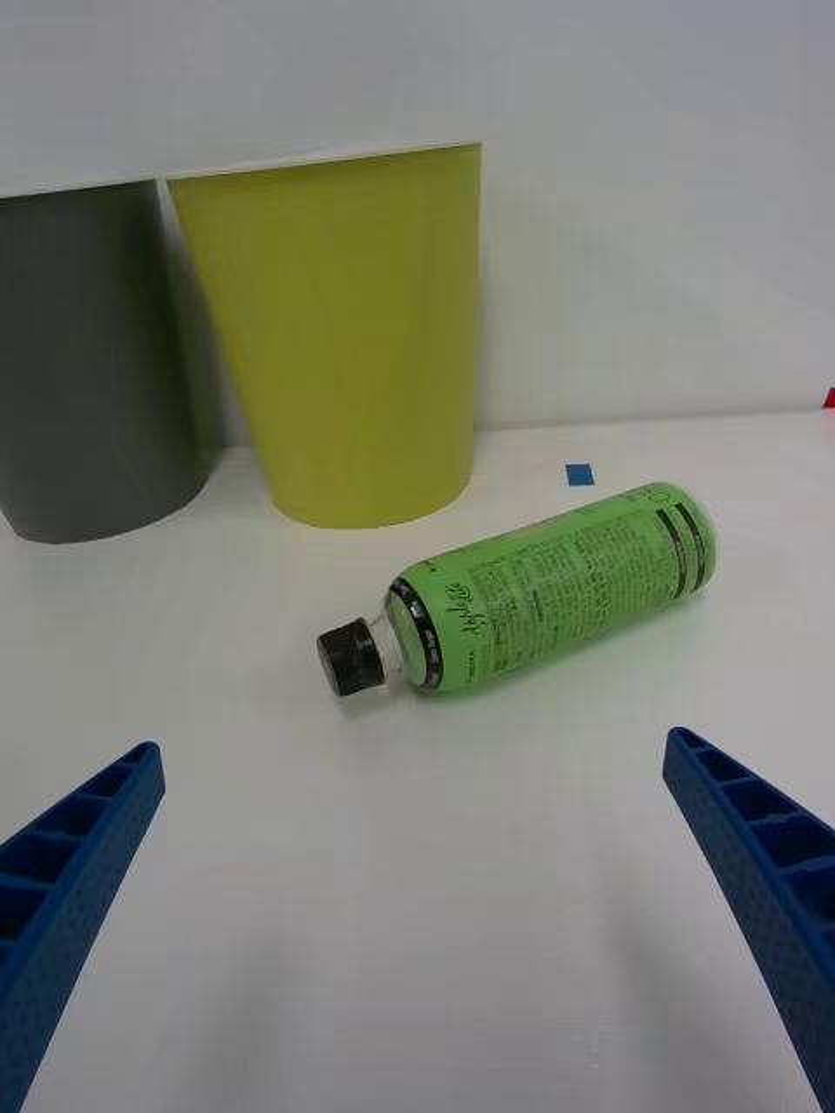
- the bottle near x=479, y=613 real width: 6.1 cm
